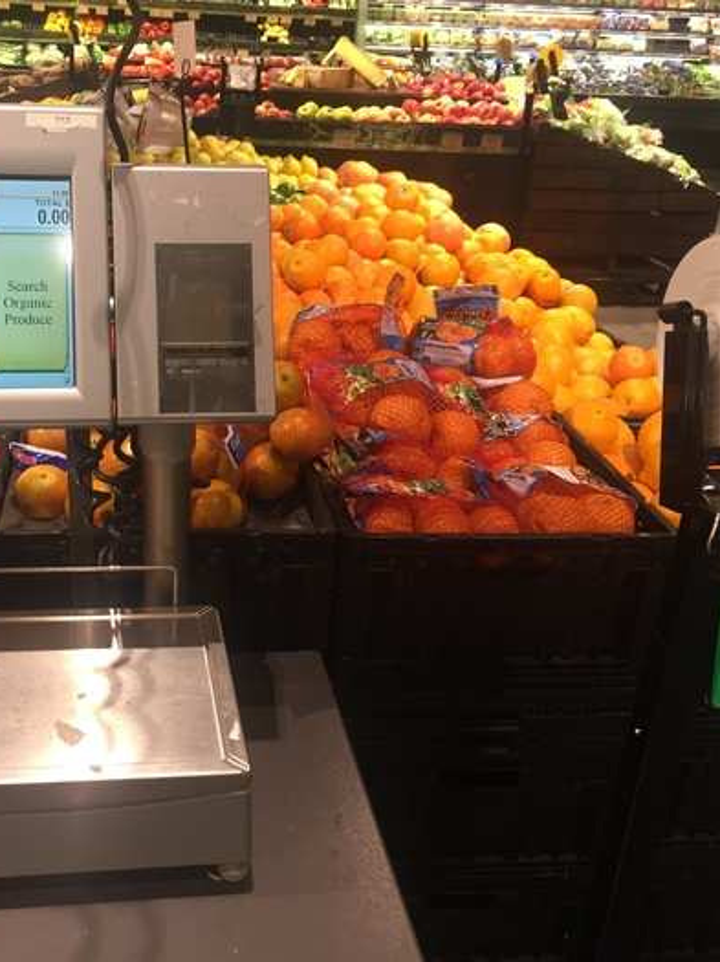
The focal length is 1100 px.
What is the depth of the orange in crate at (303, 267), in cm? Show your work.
Edges: (279, 268), (326, 268)
Real span ≈ 12.3 cm
Span in the image = 326 - 279 = 47 px
Depth = focal length · real span / span in the image = 1100 · 12.3 / 47 = 287.9 cm
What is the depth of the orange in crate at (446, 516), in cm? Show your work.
Edges: (414, 516), (469, 516)
Real span ≈ 8.8 cm
Span in the image = 469 - 414 = 55 px
Depth = focal length · real span / span in the image = 1100 · 8.8 / 55 = 176.0 cm
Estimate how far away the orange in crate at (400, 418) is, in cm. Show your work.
Edges: (368, 419), (431, 418)
Real span ≈ 11.0 cm
Span in the image = √((431 - 368)² + (419 - 418)²) = 63 px
Depth = focal length · real span / span in the image = 1100 · 11.0 / 63 = 192.1 cm
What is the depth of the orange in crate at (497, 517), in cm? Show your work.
Edges: (469, 518), (517, 518)
Real span ≈ 7.7 cm
Span in the image = 517 - 469 = 48 px
Depth = focal length · real span / span in the image = 1100 · 7.7 / 48 = 176.5 cm
